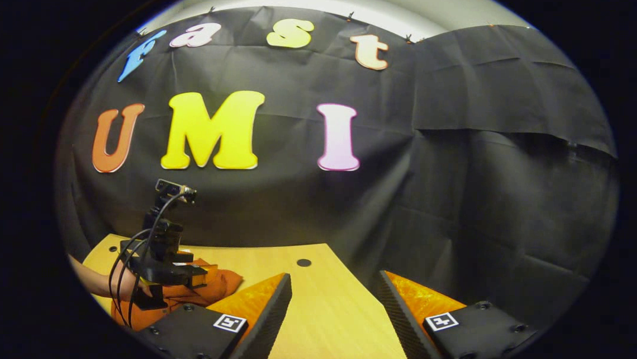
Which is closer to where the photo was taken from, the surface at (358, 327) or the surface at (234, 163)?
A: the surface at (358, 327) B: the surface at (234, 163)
A
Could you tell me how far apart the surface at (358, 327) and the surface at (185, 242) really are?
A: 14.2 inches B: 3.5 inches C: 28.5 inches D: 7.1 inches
C
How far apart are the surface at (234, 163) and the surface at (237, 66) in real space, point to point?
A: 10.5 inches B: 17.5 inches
B
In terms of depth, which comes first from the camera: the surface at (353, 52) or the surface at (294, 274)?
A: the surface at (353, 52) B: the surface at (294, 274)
B
